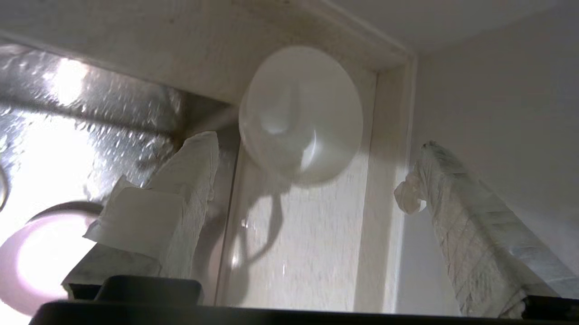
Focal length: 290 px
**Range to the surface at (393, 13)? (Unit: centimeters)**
27.5

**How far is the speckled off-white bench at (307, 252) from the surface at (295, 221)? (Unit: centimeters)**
3.7

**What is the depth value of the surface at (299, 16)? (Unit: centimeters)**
27.7

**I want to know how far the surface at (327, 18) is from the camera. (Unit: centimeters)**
28.0

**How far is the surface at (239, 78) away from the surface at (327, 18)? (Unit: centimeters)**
10.5

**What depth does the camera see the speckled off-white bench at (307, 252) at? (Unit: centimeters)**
30.8

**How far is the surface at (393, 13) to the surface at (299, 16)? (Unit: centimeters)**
9.0

